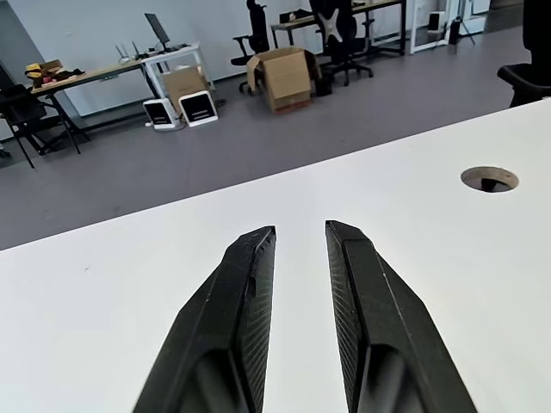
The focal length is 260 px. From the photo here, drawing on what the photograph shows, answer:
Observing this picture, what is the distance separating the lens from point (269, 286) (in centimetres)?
8.1

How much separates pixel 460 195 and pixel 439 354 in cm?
30.6

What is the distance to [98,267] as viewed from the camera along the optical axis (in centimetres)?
33.9

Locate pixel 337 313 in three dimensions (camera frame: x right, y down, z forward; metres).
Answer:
(0.015, 0.026, 0.074)

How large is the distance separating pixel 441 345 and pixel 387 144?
1.305 ft

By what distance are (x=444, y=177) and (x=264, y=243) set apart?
1.070 ft

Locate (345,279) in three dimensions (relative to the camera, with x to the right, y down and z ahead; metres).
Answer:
(0.016, 0.015, 0.066)

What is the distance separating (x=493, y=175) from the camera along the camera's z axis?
320mm

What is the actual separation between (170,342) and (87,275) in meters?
0.36

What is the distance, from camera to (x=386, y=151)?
0.39 meters

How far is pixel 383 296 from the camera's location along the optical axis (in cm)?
6.0

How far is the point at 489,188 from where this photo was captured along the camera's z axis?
12.19 inches

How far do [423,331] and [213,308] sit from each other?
46 mm

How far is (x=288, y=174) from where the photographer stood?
0.40m

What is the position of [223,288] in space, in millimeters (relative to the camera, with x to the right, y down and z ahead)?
(-15, 16, 63)

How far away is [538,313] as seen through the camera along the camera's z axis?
19.4 cm

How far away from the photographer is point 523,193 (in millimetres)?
286
